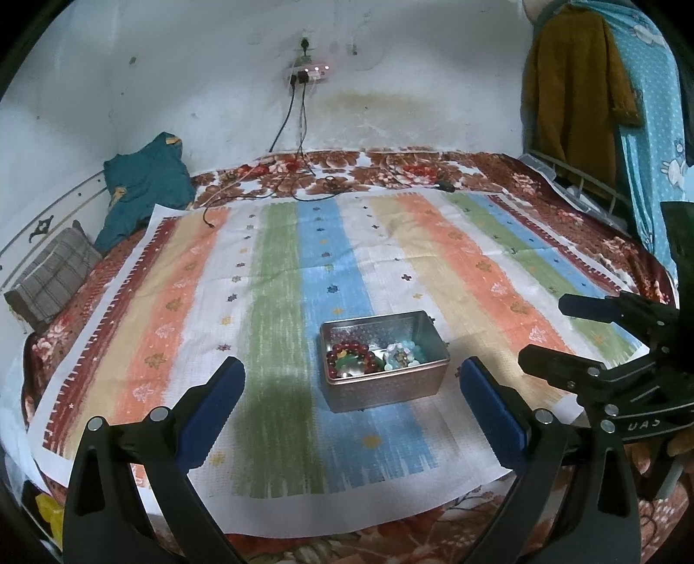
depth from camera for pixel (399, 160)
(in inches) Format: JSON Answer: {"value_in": 41.0}
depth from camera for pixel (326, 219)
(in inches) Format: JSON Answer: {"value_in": 28.3}
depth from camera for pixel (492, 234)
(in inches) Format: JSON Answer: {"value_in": 26.6}
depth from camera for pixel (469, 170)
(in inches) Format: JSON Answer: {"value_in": 40.9}
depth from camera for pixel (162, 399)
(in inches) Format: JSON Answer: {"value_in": 11.2}
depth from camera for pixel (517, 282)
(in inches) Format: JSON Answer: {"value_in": 19.8}
